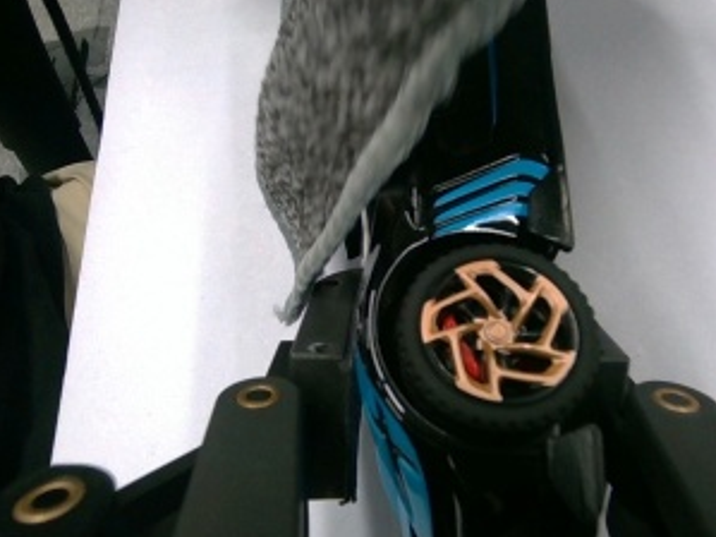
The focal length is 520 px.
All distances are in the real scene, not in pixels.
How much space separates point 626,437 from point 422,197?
45 mm

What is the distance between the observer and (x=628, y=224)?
0.136m

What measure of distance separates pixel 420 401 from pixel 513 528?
0.070 feet

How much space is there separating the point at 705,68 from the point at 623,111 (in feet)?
0.111

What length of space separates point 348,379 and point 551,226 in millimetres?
38

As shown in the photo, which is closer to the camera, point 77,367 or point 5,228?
point 77,367

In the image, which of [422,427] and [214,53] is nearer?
[422,427]

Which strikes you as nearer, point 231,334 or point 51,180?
point 231,334

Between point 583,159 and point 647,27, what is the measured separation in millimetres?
65

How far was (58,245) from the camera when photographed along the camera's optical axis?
0.272 m

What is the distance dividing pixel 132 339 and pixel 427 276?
95 mm

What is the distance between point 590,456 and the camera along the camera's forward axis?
0.213 ft

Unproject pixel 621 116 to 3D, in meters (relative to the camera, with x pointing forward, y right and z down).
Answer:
(0.155, 0.080, -0.046)

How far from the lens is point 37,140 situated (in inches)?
17.59

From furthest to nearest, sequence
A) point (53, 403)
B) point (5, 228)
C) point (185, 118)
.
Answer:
point (5, 228), point (53, 403), point (185, 118)

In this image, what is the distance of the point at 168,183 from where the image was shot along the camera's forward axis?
0.530ft

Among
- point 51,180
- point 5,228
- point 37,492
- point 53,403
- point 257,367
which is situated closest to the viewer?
point 37,492

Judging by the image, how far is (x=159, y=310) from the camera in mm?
140

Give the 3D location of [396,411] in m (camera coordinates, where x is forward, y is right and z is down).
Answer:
(0.070, 0.005, 0.019)

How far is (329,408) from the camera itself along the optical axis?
0.236 ft

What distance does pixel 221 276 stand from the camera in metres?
0.143

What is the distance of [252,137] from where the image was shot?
0.167 m

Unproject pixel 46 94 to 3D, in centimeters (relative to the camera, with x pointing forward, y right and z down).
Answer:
(42.6, -24.8, -13.9)
